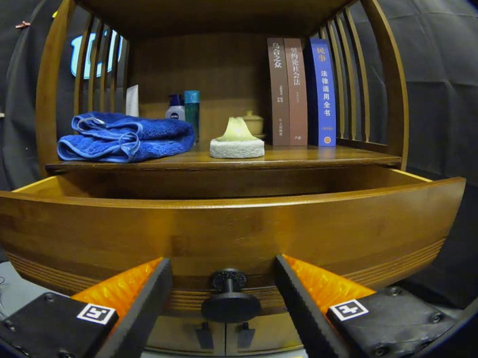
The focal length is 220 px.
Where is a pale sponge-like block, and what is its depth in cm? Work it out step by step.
Position in the image: (237, 141)
Edges: (214, 138), (259, 138)
Size in the image = 259 - 214 = 45 px
Actual size ≈ 5.8 cm
Distance from the camera = focal length · actual size / size in the image = 220 · 5.8 / 45 = 28.4 cm
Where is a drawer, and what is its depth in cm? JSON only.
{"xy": [224, 231], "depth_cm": 13.5}
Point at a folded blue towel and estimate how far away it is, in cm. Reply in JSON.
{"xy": [125, 138], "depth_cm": 27.6}
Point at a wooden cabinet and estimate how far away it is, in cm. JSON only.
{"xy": [50, 85], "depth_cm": 23.7}
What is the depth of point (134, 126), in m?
0.284
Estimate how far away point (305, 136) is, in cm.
42.9
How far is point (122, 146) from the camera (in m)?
0.243
